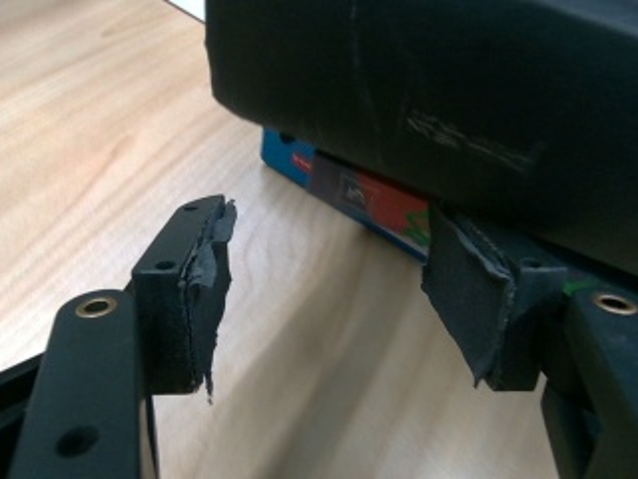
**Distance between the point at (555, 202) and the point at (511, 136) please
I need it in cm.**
1.5 cm

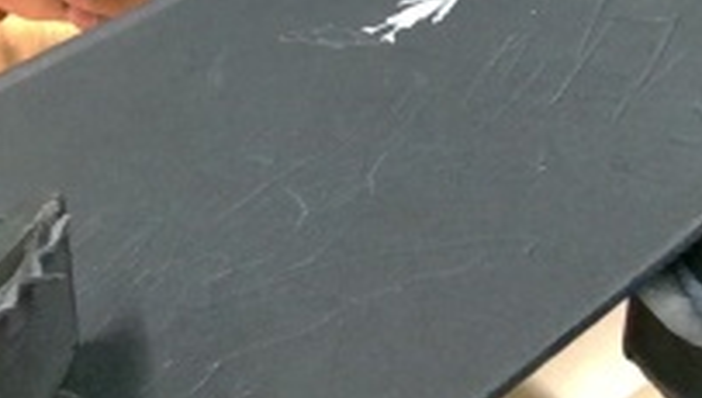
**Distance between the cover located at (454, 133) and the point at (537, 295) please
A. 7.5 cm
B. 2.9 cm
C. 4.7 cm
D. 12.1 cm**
C

